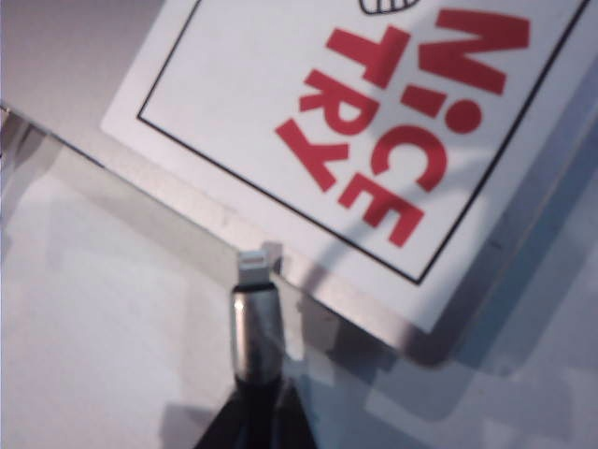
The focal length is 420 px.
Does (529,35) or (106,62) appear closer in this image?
(529,35)

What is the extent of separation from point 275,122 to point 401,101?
2.7 centimetres

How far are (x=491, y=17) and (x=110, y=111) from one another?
0.089 meters

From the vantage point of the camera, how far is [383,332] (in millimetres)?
84

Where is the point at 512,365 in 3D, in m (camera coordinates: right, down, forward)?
(0.045, 0.031, 0.094)

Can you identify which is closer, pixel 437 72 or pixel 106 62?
pixel 437 72

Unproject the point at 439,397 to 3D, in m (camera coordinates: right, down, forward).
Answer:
(0.030, 0.039, 0.098)

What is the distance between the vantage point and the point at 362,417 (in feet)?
0.335

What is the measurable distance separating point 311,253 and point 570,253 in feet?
0.186

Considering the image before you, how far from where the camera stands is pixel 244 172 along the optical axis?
3.72 inches

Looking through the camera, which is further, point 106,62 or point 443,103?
point 106,62

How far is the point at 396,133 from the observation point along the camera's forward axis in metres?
0.086

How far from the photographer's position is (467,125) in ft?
0.272

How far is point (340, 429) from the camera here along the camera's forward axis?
0.103 meters

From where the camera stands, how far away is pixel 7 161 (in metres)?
0.136

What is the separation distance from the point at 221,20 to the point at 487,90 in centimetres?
6.1

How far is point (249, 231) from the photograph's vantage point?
0.305ft

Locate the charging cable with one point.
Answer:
(253, 323)
